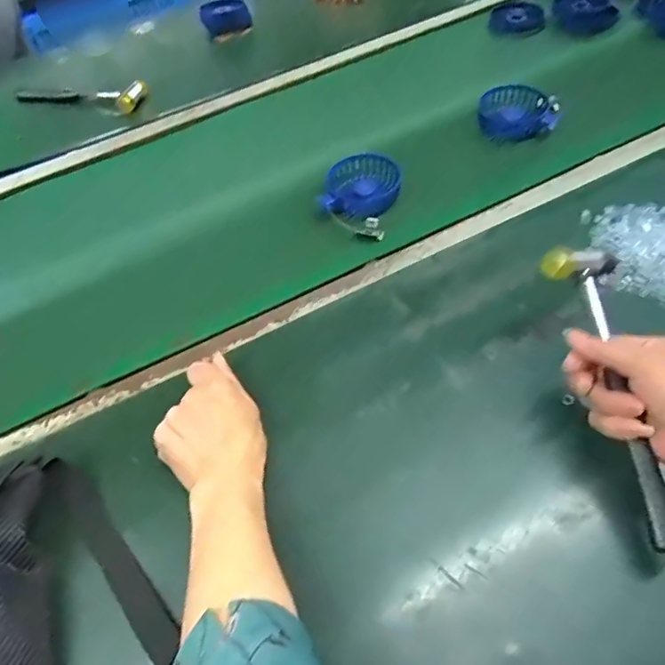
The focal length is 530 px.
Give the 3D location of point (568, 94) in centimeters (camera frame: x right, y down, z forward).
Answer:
(45.8, -46.1, 103.2)

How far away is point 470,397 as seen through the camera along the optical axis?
19.01 inches

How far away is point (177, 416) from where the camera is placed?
438 millimetres

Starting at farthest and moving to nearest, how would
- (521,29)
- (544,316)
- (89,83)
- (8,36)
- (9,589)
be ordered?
1. (8,36)
2. (89,83)
3. (521,29)
4. (544,316)
5. (9,589)

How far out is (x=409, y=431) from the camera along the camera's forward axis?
0.464m

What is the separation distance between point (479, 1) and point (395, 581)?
39.76 inches

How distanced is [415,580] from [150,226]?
915mm

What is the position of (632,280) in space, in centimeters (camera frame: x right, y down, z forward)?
(29.8, -5.2, 52.8)

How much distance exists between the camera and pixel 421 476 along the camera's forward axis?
45.2cm

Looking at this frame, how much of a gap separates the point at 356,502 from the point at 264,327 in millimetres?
204

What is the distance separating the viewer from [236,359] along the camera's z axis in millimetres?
495

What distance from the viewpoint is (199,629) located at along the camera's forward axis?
279mm

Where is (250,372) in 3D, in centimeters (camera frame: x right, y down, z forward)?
(-7.5, 3.6, 48.8)

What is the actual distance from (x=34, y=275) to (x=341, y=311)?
80.5 centimetres

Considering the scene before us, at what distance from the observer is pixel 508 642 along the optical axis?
15.91 inches

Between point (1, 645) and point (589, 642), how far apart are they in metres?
0.414

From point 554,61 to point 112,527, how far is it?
3.216 feet

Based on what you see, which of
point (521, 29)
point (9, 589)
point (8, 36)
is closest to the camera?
point (9, 589)

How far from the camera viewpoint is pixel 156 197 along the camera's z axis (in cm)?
110.5

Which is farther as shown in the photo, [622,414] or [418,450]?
[418,450]

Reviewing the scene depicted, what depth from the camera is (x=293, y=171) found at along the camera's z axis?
1114 mm

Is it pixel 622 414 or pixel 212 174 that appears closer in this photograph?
pixel 622 414

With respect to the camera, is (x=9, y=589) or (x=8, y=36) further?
(x=8, y=36)
